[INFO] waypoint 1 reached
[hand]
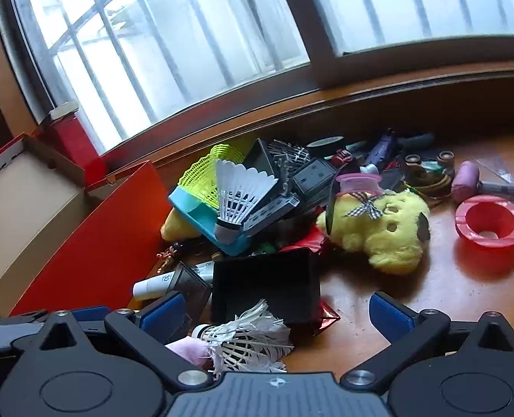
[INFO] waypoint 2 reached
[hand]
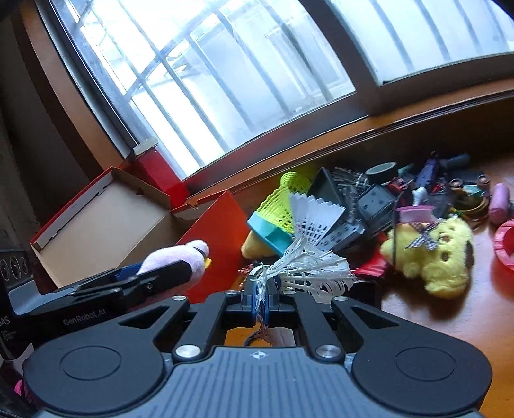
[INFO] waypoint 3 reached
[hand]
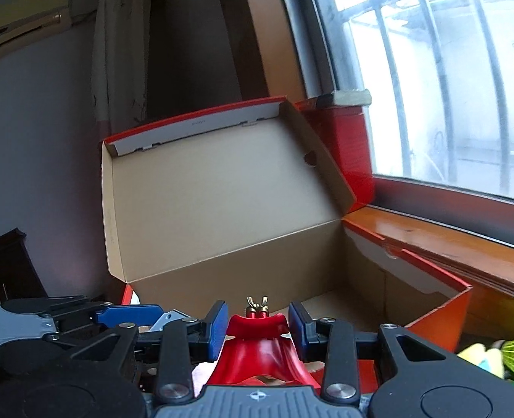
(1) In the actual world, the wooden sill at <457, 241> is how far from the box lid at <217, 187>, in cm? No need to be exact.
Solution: 36
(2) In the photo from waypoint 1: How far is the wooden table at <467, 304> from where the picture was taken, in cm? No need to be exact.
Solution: 16
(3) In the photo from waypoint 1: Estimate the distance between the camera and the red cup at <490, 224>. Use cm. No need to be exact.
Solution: 20
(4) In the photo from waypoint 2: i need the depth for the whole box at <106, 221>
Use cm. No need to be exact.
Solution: 52
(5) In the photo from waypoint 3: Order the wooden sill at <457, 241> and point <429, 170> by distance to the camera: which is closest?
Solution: wooden sill at <457, 241>
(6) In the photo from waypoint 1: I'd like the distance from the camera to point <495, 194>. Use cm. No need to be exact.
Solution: 21
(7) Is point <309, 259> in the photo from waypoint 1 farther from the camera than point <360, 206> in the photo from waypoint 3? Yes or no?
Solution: no
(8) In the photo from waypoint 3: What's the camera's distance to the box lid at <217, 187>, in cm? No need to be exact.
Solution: 43
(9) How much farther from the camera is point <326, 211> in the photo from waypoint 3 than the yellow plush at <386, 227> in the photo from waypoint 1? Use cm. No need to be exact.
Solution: 21
